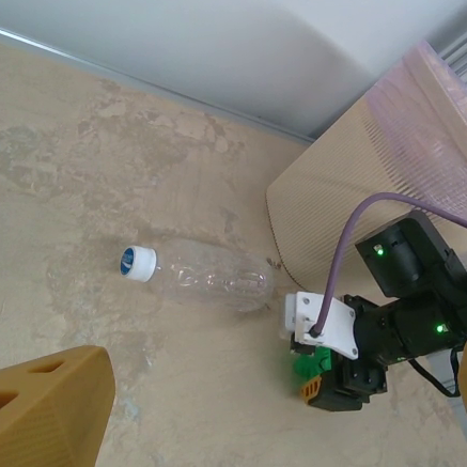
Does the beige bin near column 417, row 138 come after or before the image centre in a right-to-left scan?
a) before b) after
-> a
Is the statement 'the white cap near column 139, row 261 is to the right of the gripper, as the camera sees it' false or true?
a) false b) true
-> a
